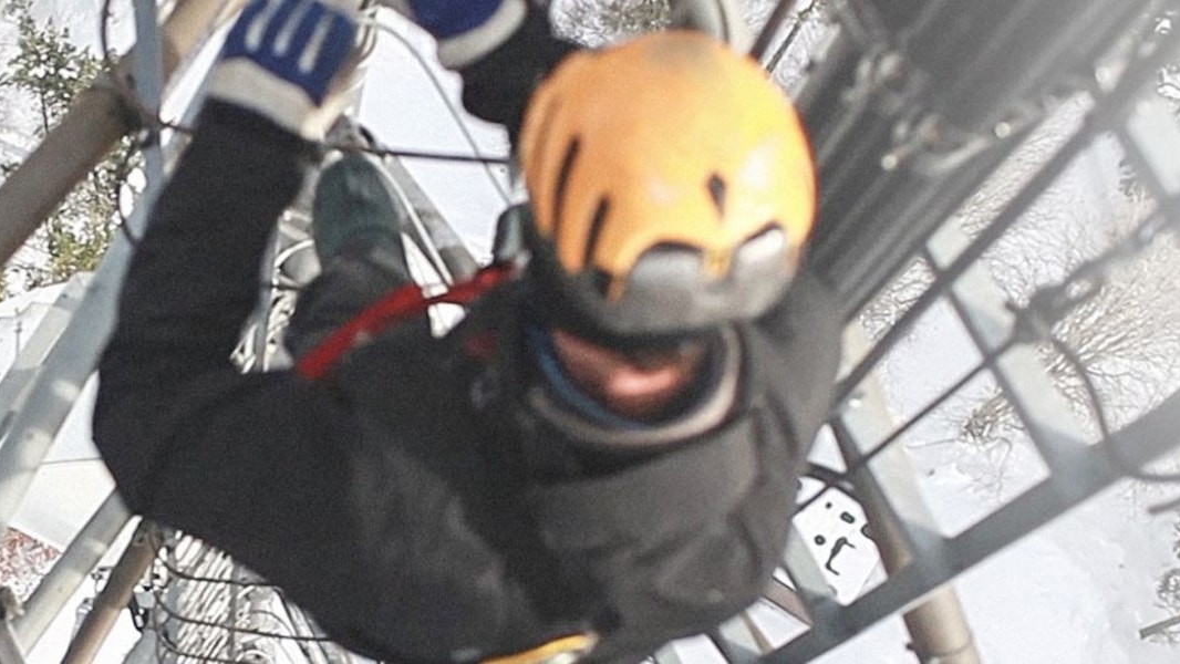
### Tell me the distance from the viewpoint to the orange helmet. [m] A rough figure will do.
1.6 m.

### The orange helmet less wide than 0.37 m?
Yes.

